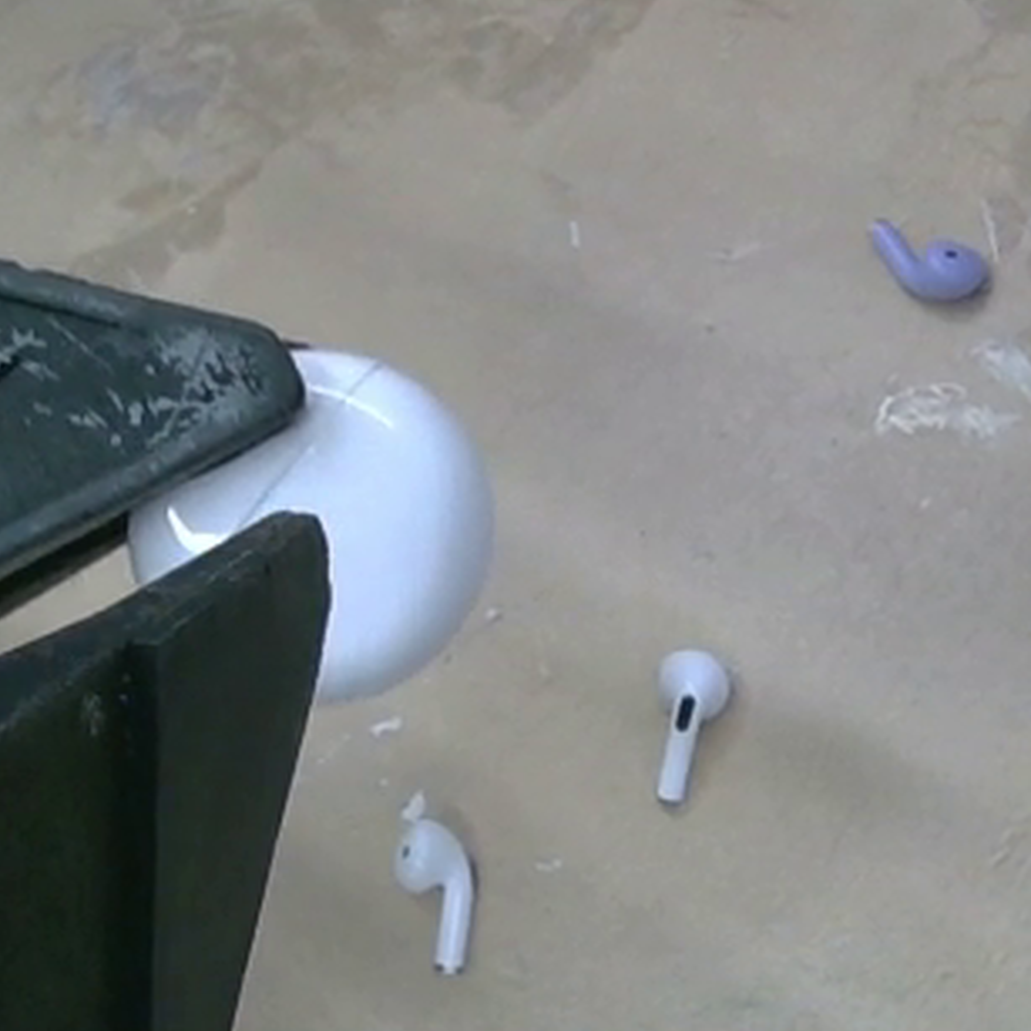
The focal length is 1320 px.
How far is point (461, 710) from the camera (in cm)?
31.5
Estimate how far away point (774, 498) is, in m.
0.316
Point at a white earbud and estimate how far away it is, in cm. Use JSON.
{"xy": [696, 683], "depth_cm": 28.9}
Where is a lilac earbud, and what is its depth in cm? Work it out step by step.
Pixel: (948, 273)
Edges: (877, 252), (987, 285)
Span in the image = sqrt((987 - 877)^2 + (285 - 252)^2) = 115 px
Actual span ≈ 2.9 cm
Depth = focal length * actual span / span in the image = 1320 * 2.9 / 115 = 33.3 cm
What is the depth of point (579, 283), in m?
0.362
